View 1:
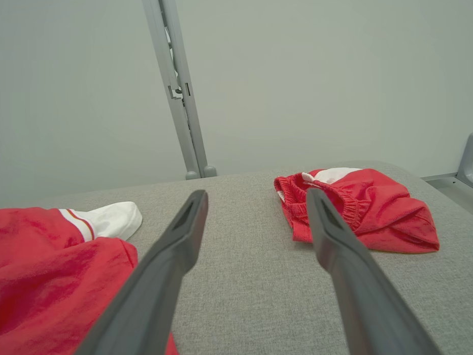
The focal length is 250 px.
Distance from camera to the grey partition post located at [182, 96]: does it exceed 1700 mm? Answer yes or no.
no
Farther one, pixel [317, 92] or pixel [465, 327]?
pixel [317, 92]
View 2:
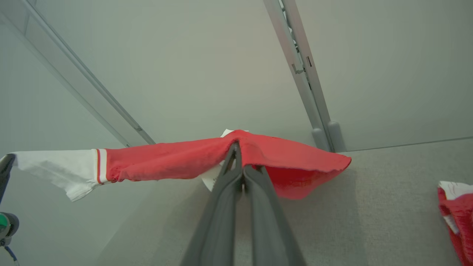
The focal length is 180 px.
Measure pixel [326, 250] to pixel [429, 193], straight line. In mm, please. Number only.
173
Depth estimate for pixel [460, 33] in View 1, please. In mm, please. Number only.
654
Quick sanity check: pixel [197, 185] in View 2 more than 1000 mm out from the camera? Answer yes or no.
no
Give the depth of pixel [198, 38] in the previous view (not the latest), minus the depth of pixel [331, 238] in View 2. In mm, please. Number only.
375
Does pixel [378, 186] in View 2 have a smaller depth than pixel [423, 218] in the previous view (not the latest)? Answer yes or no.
no
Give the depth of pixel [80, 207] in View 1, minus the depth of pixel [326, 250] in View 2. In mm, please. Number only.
170
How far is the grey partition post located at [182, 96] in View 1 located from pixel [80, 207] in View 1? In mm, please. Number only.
405
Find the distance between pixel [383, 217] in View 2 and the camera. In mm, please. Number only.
254
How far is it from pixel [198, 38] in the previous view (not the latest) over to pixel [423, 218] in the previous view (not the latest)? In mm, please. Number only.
631
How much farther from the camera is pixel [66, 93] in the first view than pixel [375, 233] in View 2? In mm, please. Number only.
431
